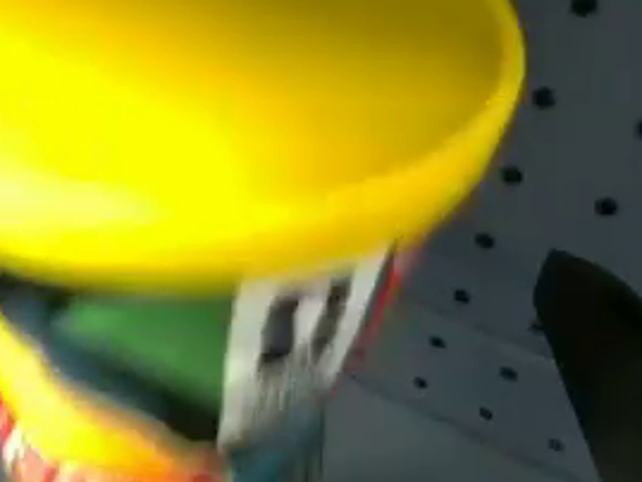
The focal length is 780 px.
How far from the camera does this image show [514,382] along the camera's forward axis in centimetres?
29.2

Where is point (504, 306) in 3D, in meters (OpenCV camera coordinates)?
(0.061, 0.023, 0.282)

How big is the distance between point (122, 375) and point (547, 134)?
0.652 feet

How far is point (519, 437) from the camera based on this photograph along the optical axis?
0.981 feet

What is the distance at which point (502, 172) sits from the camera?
261 mm

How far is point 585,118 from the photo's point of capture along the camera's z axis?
0.240 m

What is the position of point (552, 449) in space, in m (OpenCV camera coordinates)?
(0.081, 0.076, 0.295)

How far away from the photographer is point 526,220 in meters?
0.264

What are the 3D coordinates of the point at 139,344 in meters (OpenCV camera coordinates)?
(-0.016, 0.009, 0.069)

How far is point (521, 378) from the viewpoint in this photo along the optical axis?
291 millimetres

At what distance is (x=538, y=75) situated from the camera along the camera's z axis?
23.4 centimetres

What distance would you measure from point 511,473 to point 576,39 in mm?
155

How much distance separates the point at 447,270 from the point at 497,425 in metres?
0.064

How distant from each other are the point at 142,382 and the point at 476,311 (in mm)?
227

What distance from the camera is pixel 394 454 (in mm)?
296

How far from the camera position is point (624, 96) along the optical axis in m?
0.233
